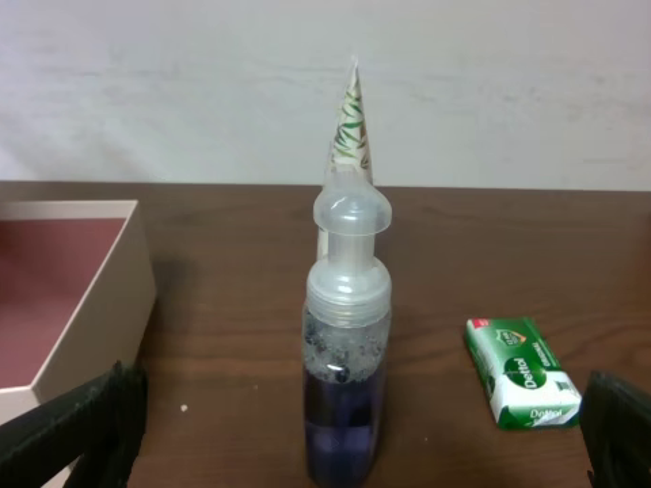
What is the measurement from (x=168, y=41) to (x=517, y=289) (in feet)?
1.540

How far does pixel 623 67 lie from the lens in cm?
54.1

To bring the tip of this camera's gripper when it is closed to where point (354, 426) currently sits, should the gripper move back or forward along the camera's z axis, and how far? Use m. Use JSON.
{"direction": "forward", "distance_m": 0.126}

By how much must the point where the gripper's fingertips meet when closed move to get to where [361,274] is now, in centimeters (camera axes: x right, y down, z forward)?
(0.8, -2.2, 9.1)

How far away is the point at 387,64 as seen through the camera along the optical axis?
534 mm

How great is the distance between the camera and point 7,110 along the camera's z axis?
0.556 metres

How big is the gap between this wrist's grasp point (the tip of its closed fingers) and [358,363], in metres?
0.107

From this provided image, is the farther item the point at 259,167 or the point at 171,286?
the point at 259,167

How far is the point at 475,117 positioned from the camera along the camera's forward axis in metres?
0.572

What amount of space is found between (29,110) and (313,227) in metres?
0.373

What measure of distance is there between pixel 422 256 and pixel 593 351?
0.184m

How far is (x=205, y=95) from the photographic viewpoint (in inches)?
21.67

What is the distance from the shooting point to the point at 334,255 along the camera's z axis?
183mm

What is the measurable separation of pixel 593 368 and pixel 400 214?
28.4 cm

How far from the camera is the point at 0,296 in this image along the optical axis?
15.02 inches

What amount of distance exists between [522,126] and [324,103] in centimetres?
27.2

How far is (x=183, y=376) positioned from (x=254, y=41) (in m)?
0.385

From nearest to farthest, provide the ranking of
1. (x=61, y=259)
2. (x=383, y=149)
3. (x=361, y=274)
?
(x=361, y=274)
(x=61, y=259)
(x=383, y=149)

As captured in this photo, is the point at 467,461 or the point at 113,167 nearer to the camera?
the point at 467,461

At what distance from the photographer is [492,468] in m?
0.257

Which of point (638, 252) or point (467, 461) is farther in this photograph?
point (638, 252)

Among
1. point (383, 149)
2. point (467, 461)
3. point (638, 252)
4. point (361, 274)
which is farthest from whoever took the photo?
point (383, 149)

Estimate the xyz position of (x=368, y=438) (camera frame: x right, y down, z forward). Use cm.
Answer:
(2.3, 10.3, 23.3)

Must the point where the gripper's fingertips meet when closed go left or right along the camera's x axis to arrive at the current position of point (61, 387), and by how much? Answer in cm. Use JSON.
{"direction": "left", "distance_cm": 13.2}

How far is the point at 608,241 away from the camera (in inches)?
19.77

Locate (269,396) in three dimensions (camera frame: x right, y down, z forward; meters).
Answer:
(-0.038, 0.104, 0.305)

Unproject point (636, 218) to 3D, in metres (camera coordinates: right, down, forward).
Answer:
(0.418, -0.034, 0.555)
